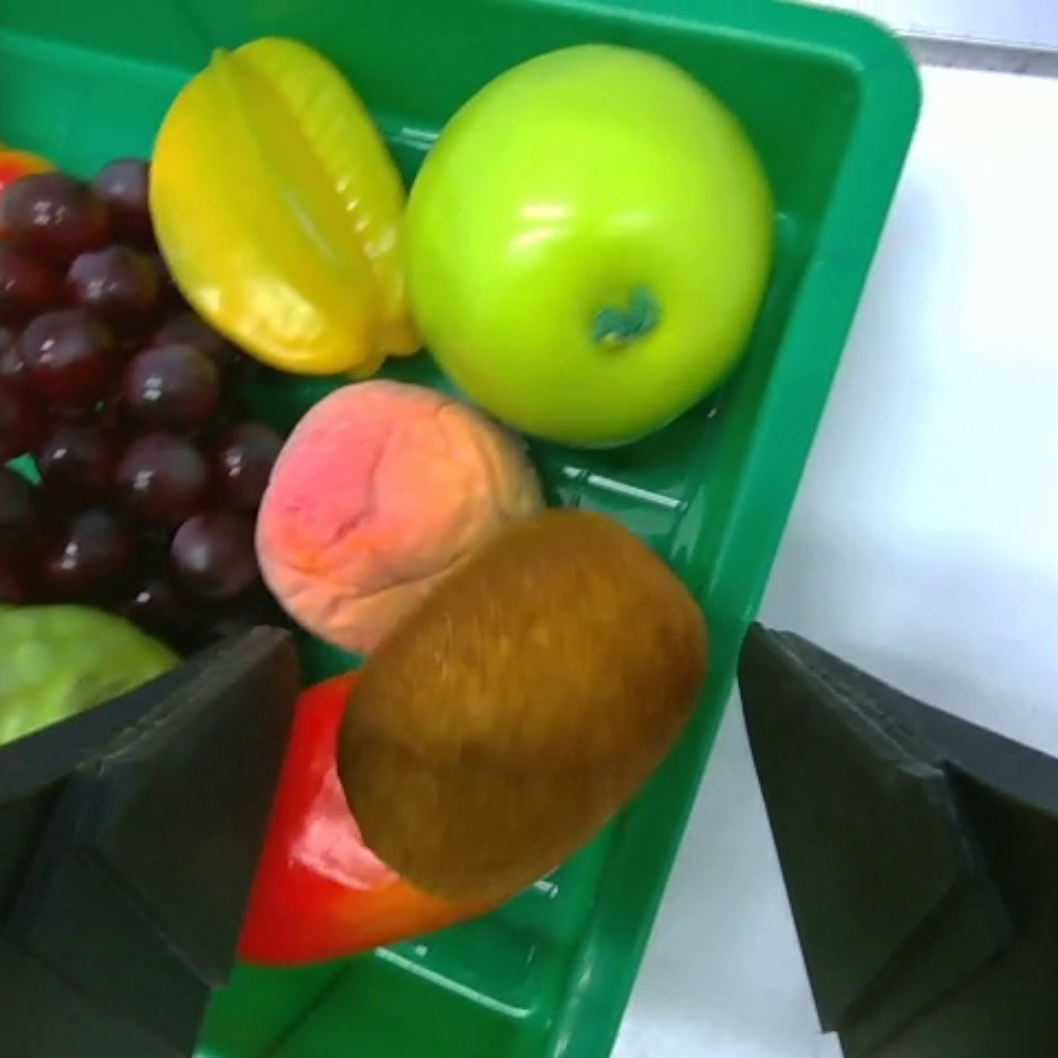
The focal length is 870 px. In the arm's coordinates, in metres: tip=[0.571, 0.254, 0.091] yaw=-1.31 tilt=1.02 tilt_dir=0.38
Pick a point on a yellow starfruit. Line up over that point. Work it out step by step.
Yellow starfruit: pixel (270, 199)
Spot straight below the gripper: (500, 635)
Gap right in the picture ≈ -0.061 m
Gap up in the picture ≈ 0.101 m
Picture right, in the arm's axes = (cos(yaw), sin(yaw)) = (cos(-1.31), sin(-1.31)) = (0.258, -0.966)
Picture up, in the arm's axes = (-sin(yaw), cos(yaw)) = (0.966, 0.258)
Move = gap right × picture right + gap up × picture up = -0.061 × (0.258, -0.966) + 0.101 × (0.966, 0.258) = (0.082, 0.085) m
Target = tip + move = (0.571, 0.254) + (0.082, 0.085) = (0.653, 0.339) m
Distance to move = √(0.082² + 0.085²) = 0.118 m
Lined up already (within 0.02 m)? 0.118 ≥ 0.02, so no
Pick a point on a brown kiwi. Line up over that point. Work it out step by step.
Brown kiwi: pixel (523, 693)
Spot straight below the gripper: (500, 635)
Gap right in the picture ≈ 0.010 m
Gap up in the picture ≈ -0.008 m
Picture right, in the arm's axes = (cos(yaw), sin(yaw)) = (cos(-1.31), sin(-1.31)) = (0.258, -0.966)
Picture up, in the arm's axes = (-sin(yaw), cos(yaw)) = (0.966, 0.258)
Move = gap right × picture right + gap up × picture up = 0.010 × (0.258, -0.966) + (-0.008) × (0.966, 0.258) = (-0.005, -0.012) m
Target = tip + move = (0.571, 0.254) + (-0.005, -0.012) = (0.566, 0.242) m
Distance to move = √((-0.005)² + (-0.012)²) = 0.013 m
Lined up already (within 0.02 m)? 0.013 < 0.02, so yes
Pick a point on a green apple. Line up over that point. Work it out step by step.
Green apple: pixel (587, 232)
Spot straight below the gripper: (500, 635)
Gap right in the picture ≈ 0.016 m
Gap up in the picture ≈ 0.071 m
Picture right, in the arm's axes = (cos(yaw), sin(yaw)) = (cos(-1.31), sin(-1.31)) = (0.258, -0.966)
Picture up, in the arm's axes = (-sin(yaw), cos(yaw)) = (0.966, 0.258)
Move = gap right × picture right + gap up × picture up = 0.016 × (0.258, -0.966) + 0.071 × (0.966, 0.258) = (0.073, 0.003) m
Target = tip + move = (0.571, 0.254) + (0.073, 0.003) = (0.644, 0.257) m
Distance to move = √(0.073² + 0.003²) = 0.073 m
Lined up already (within 0.02 m)? 0.073 ≥ 0.02, so no
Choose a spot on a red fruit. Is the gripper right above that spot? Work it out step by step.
Red fruit: pixel (294, 882)
Spot straight below the gripper: (500, 635)
Gap right in the picture ≈ -0.046 m
Gap up in the picture ≈ -0.050 m
Picture right, in the arm's axes = (cos(yaw), sin(yaw)) = (cos(-1.31), sin(-1.31)) = (0.258, -0.966)
Picture up, in the arm's axes = (-sin(yaw), cos(yaw)) = (0.966, 0.258)
Move = gap right × picture right + gap up × picture up = -0.046 × (0.258, -0.966) + (-0.050) × (0.966, 0.258) = (-0.060, 0.032) m
Target = tip + move = (0.571, 0.254) + (-0.060, 0.032) = (0.511, 0.286) m
Distance to move = √((-0.060)² + 0.032²) = 0.068 m
Lined up (within 0.02 m)? 0.068 ≥ 0.02, so no
